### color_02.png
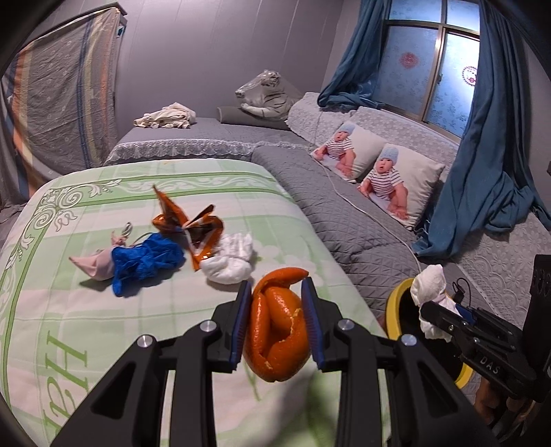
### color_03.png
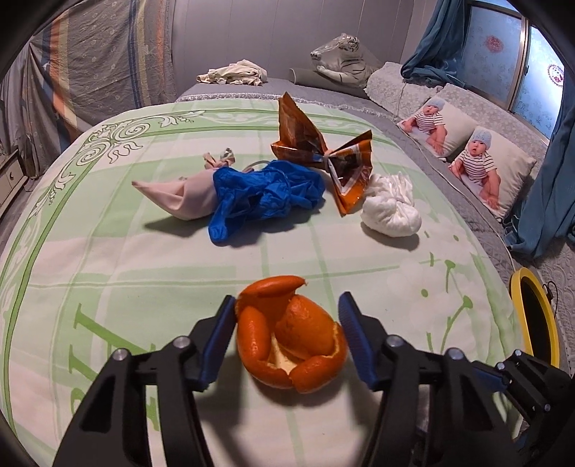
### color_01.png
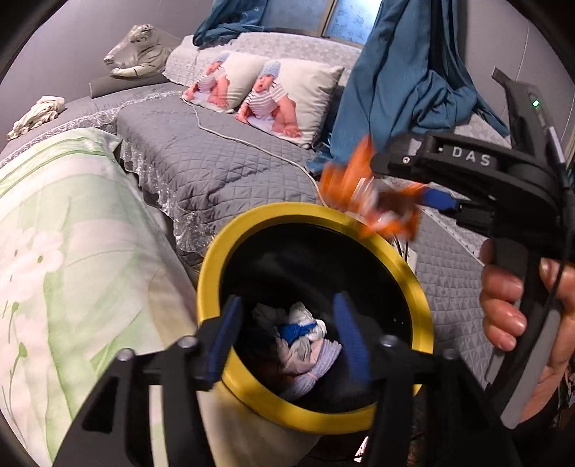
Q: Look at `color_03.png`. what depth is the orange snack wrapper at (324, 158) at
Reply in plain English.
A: The depth is 0.219 m.
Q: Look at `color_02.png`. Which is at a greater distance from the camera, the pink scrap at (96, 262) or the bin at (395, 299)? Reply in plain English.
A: It's the bin.
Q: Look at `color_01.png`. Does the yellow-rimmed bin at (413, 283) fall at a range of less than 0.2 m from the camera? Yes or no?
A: no
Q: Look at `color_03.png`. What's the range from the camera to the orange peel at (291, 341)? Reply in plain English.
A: That's 0.103 m.
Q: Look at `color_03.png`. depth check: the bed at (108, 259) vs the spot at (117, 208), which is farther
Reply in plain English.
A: The spot at (117, 208), it's more distant.
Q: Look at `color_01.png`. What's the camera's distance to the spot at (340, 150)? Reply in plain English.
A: The spot at (340, 150) sits about 0.645 m away.
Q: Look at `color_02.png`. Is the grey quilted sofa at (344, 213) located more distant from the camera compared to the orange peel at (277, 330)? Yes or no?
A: yes
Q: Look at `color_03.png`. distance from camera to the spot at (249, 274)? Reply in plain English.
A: It's about 0.154 m away.
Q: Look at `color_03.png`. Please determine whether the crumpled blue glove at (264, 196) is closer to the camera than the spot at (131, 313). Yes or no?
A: no
